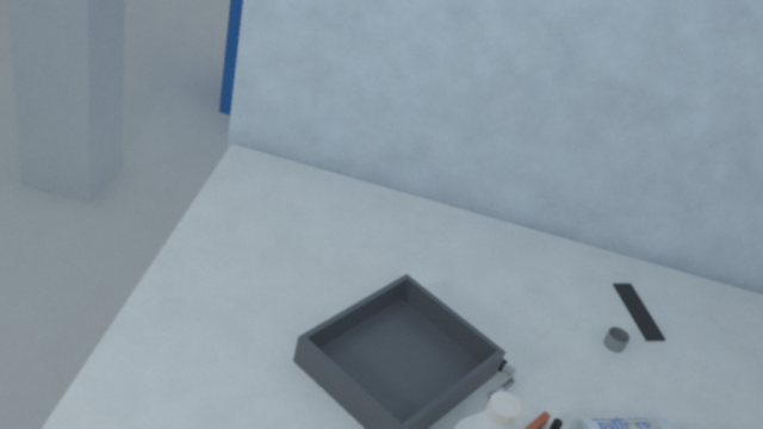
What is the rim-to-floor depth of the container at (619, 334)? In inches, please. ~0.6 in
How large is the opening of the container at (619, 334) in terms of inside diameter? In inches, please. ~1.1 in
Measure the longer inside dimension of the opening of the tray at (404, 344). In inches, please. ~7.4 in
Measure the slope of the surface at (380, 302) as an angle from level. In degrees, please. ~88°
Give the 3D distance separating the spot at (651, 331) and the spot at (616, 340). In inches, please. ~2.7 in
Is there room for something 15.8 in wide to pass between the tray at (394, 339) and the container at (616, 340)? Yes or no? no
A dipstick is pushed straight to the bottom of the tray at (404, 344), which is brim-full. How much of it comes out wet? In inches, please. ~1.5 in
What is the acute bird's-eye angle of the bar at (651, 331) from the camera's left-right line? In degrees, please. ~78°
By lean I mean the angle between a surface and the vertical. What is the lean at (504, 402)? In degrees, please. ~90°
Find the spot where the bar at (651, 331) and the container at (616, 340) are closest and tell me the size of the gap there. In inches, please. ~1.6 in
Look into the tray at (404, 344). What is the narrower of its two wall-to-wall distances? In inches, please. ~6.3 in
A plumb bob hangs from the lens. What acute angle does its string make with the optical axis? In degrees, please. ~53°
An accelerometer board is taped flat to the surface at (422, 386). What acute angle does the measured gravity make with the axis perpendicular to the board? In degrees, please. ~0°
